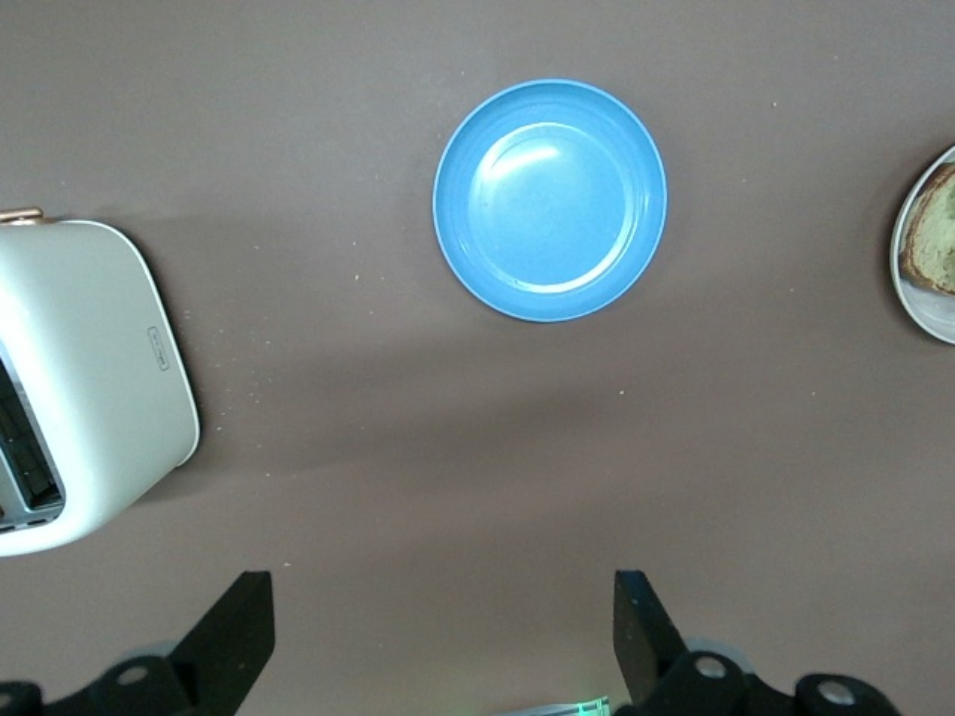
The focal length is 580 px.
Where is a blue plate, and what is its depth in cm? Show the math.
Location: (549, 199)
Edges: (550, 79), (550, 321)
Size in pixels = 321 - 79 = 242 px
Real size ≈ 19.9 cm
Depth = focal length · real size / size in pixels = 580 · 19.9 / 242 = 47.7 cm
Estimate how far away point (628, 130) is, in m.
0.479
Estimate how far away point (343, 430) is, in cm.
55.2
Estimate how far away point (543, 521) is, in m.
0.585
